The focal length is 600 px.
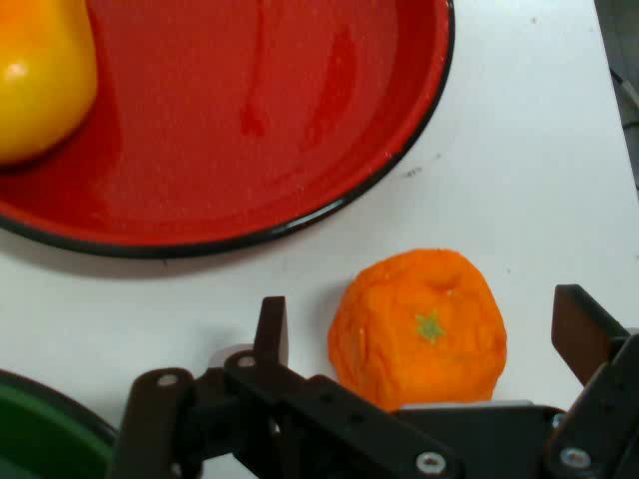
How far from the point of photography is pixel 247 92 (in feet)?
0.925

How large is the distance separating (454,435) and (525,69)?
0.241m

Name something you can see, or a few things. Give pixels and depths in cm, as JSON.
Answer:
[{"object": "red plate", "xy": [301, 120], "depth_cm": 27.7}]

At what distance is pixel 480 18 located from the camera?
0.314 m

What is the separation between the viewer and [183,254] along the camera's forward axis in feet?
0.727

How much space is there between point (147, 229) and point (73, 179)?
0.042 meters

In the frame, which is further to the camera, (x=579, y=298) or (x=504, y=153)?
(x=504, y=153)

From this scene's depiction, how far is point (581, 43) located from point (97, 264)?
25.7cm

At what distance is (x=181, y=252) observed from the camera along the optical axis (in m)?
0.221

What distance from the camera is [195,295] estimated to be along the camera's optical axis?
0.811 feet

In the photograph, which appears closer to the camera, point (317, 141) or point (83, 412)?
point (83, 412)

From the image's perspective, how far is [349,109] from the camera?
278 mm

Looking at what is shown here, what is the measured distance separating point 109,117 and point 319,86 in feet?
0.317

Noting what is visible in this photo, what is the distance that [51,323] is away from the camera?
240 mm

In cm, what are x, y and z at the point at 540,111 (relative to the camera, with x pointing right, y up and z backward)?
(10.6, 6.2, -29.3)

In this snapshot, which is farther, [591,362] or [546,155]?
[546,155]

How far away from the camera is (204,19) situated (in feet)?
0.979

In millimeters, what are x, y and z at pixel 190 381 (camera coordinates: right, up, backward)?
(-28, -31, -129)
